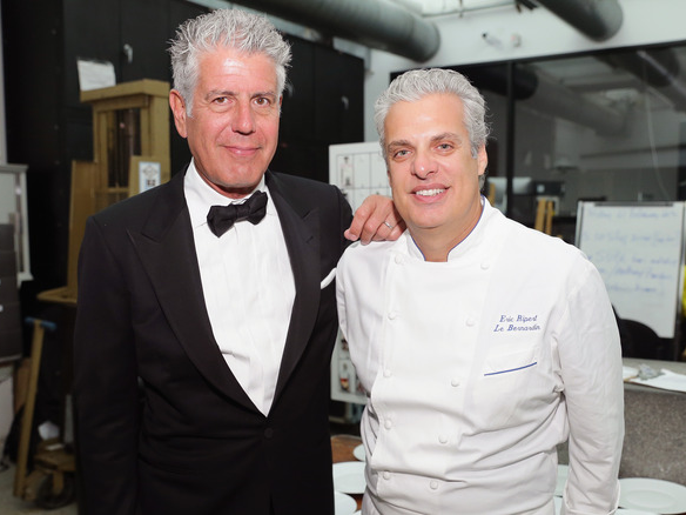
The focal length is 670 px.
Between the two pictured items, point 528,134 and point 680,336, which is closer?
point 680,336

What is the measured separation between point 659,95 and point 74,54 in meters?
4.65

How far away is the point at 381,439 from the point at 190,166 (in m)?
0.71

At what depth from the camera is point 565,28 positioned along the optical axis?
233 inches

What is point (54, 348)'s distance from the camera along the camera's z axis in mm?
4068

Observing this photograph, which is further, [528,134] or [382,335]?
[528,134]

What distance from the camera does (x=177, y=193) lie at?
1412mm

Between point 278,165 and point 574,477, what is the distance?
459cm

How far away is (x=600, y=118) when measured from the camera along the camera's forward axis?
6081mm

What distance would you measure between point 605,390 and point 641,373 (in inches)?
37.9

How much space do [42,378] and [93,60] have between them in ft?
6.54

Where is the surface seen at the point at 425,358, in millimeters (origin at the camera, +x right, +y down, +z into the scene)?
(159, 193, 1281)

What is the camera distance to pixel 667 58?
18.4 feet

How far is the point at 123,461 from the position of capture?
1.37 m

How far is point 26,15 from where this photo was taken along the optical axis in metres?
4.32

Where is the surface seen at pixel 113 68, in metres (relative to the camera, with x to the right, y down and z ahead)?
(-1.50, -1.23, 4.35)

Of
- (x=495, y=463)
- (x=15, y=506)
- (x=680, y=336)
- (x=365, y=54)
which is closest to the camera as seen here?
(x=495, y=463)

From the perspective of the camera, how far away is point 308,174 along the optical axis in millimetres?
5935

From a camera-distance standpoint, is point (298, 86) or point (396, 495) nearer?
point (396, 495)

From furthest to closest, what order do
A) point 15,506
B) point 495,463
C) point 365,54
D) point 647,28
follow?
point 365,54 > point 647,28 > point 15,506 > point 495,463

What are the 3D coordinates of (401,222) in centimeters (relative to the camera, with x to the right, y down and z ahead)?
(13, -8, 146)

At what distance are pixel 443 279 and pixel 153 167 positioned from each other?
2.27 metres

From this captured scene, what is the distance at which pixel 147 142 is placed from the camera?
3322 mm
